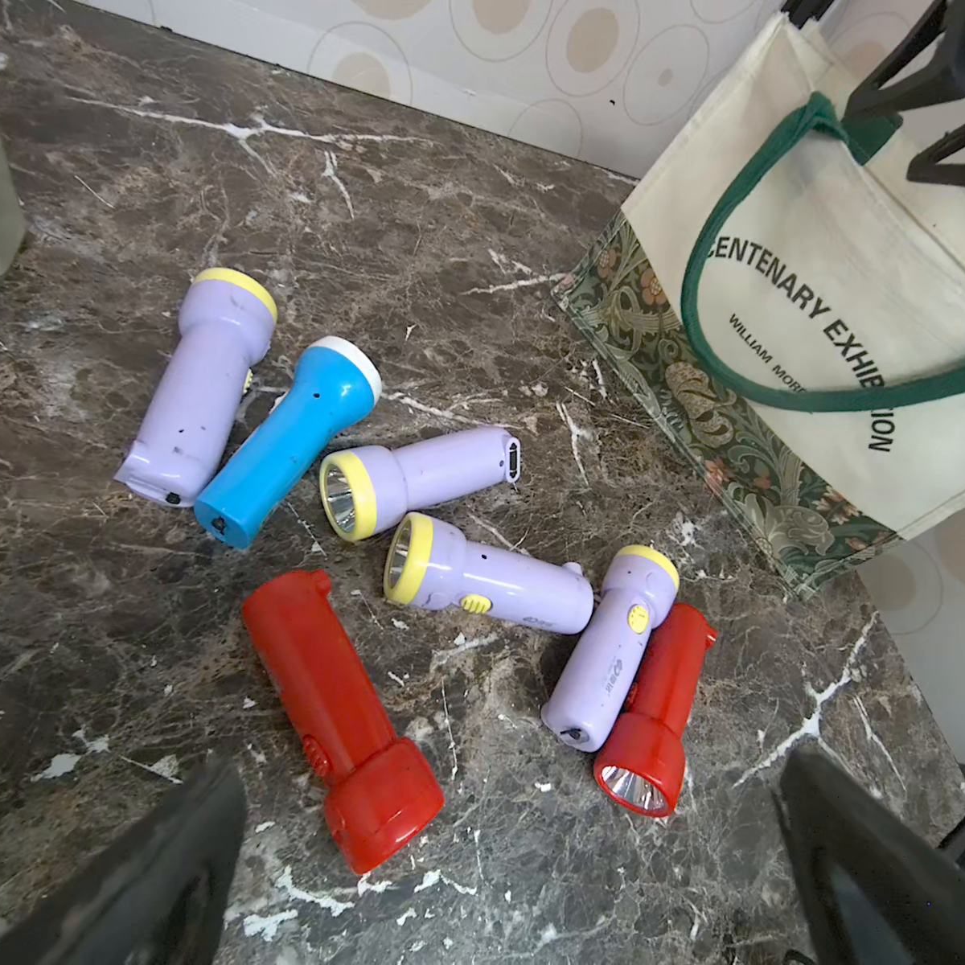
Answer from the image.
Sweeping the lilac flashlight at column 584, row 705 farther from the blue flashlight at column 337, row 387: fingers go on which side of the lilac flashlight at column 584, row 705, right or left, in the camera view? left
Moving sideways, through which edge could the blue flashlight at column 337, row 387 leave the frame only after the longer trip: left or right? right
From the camera's view, to catch the red flashlight at column 385, row 798 before it topples sideways into the lilac flashlight at column 584, row 705, put the support on its right or left side? right
After a quarter turn clockwise of the image, which of the blue flashlight at column 337, row 387 or the lilac flashlight at column 584, row 705 lies closer to the right edge? the blue flashlight
